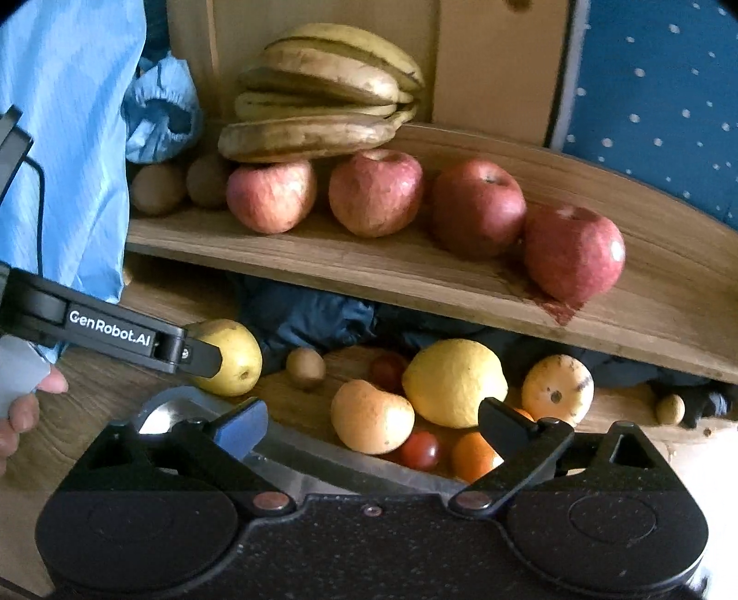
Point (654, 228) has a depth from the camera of 210 millimetres.
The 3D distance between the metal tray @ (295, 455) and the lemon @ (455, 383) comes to 100 millimetres.
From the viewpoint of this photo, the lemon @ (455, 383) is 185 millimetres away.
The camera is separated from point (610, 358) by 207 millimetres.
